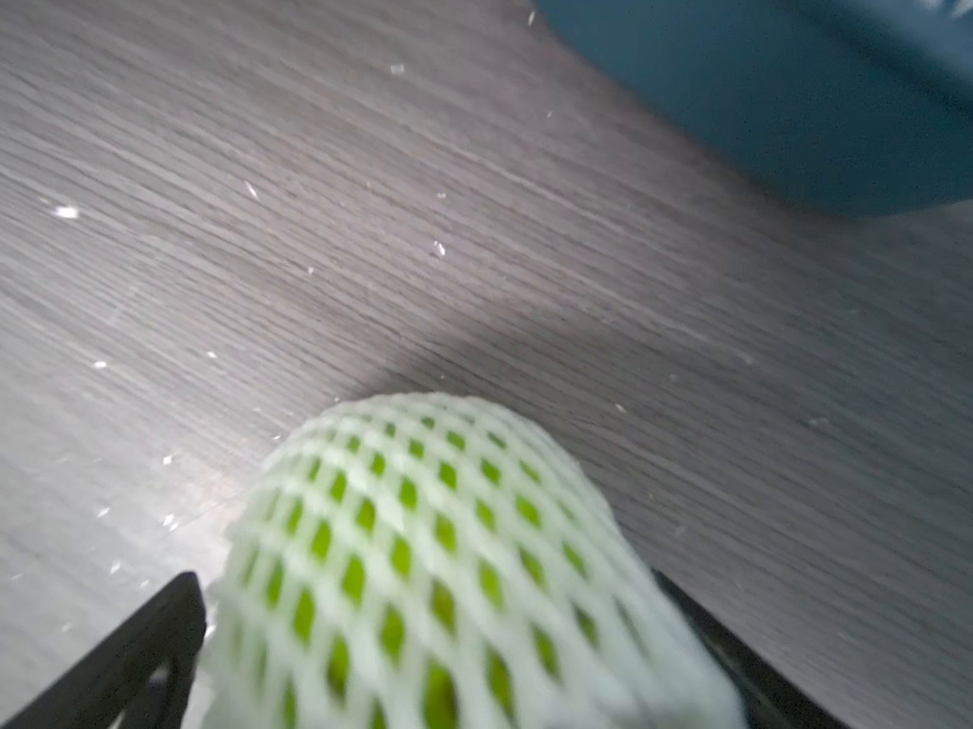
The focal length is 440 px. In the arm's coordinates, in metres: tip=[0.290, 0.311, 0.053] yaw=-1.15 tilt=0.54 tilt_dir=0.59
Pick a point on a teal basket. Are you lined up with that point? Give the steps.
Teal basket: at (878, 105)
Spot straight below the gripper: (441, 531)
Gap right in the picture ≈ 0.079 m
Gap up in the picture ≈ 0.086 m
Picture right, in the arm's axes = (cos(yaw), sin(yaw)) = (cos(-1.15), sin(-1.15)) = (0.408, -0.913)
Picture up, in the arm's axes = (-sin(yaw), cos(yaw)) = (0.913, 0.408)
Move = gap right × picture right + gap up × picture up = 0.079 × (0.408, -0.913) + 0.086 × (0.913, 0.408) = (0.111, -0.037) m
New position = tip + move = (0.290, 0.311) + (0.111, -0.037) = (0.401, 0.274) m
Length of the move = √(0.111² + (-0.037)²) = 0.117 m
Lined up (within 0.02 m)? 0.117 ≥ 0.02, so no
